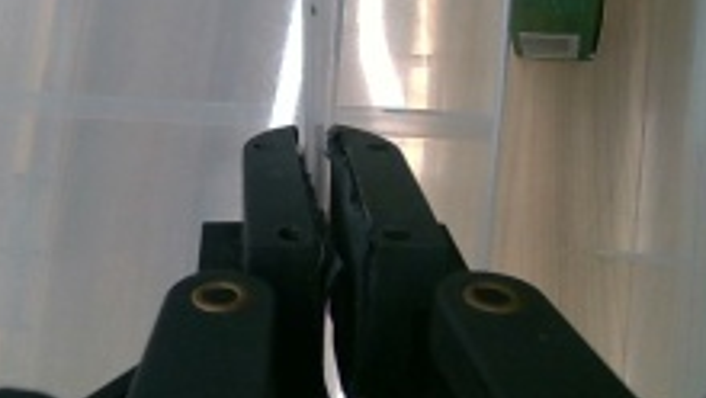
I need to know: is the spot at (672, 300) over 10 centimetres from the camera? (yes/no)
Yes.

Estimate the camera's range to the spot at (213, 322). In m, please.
0.070

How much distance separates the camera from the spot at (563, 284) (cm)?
27.0

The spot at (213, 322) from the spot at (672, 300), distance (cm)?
22.8

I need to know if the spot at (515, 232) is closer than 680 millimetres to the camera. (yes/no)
Yes.

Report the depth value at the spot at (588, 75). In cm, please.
27.2

